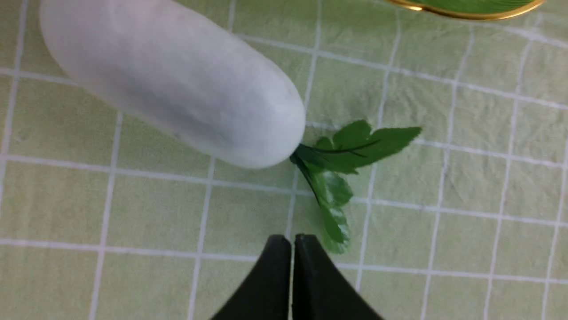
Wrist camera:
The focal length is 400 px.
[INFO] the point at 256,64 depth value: 17.4 centimeters
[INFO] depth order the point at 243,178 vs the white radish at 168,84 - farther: the point at 243,178
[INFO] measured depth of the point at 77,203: 19.9 centimeters
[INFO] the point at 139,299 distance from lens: 20.9 centimeters
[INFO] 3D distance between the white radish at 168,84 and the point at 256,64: 3.8 centimeters
